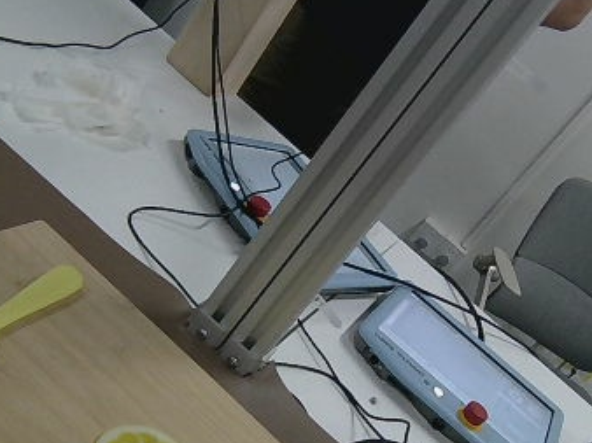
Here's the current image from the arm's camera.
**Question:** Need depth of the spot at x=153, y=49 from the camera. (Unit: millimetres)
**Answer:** 1322 mm.

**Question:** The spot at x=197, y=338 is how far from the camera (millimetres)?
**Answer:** 632 mm.

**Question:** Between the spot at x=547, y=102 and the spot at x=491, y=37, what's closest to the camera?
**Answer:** The spot at x=491, y=37.

